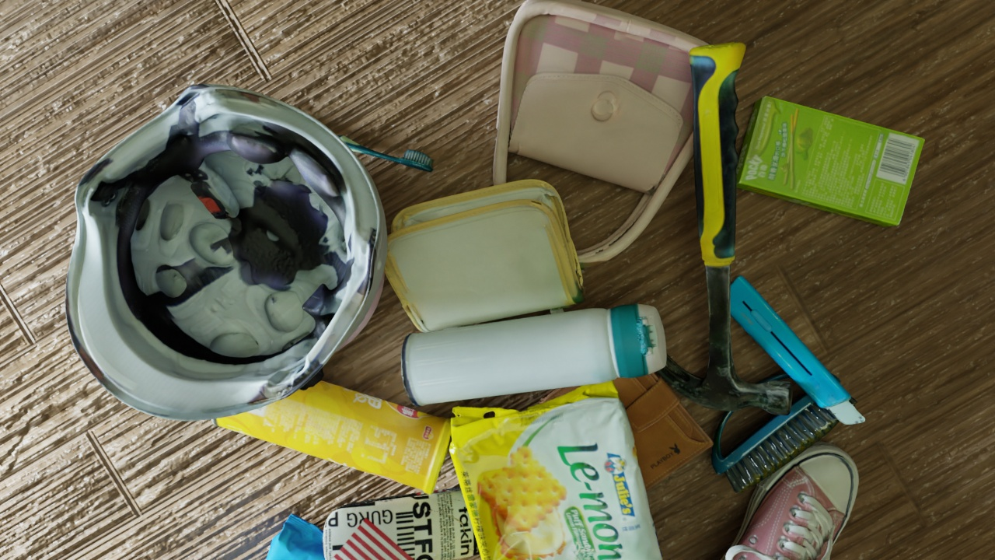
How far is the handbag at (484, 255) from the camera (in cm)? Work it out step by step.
Edges: (386, 275), (571, 237)
Actual size across the line of sight: about 17.3 cm
Size in pixels = sqrt((571 - 386)^2 + (275 - 237)^2) = 189 px
Focal length: about 710 px
Distance = focal length * actual size / size in pixels = 710 * 17.3 / 189 = 65.0 cm
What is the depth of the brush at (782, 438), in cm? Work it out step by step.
Edges: (715, 470), (814, 402)
Actual size across the line of sight: about 11.4 cm
Size in pixels = sqrt((814 - 715)^2 + (470 - 402)^2) = 120 px
Distance = focal length * actual size / size in pixels = 710 * 11.4 / 120 = 67.5 cm
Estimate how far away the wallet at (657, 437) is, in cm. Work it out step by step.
Edges: (620, 378), (652, 485)
Actual size across the line of sight: about 10.6 cm
Size in pixels = sqrt((652 - 620)^2 + (485 - 378)^2) = 112 px
Distance = focal length * actual size / size in pixels = 710 * 10.6 / 112 = 67.2 cm
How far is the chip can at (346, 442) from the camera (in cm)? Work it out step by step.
Edges: (217, 419), (434, 488)
Actual size across the line of sight: about 21.2 cm
Size in pixels = sqrt((434 - 217)^2 + (488 - 419)^2) = 228 px
Distance = focal length * actual size / size in pixels = 710 * 21.2 / 228 = 66.0 cm
